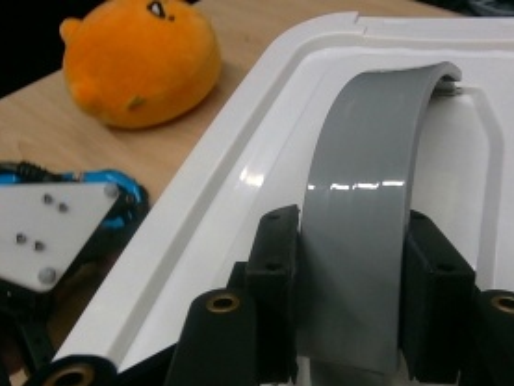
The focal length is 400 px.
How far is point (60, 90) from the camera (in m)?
0.465
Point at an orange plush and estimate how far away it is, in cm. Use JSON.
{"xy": [141, 52], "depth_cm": 34.6}
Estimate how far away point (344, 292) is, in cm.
8.6
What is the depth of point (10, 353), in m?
0.198
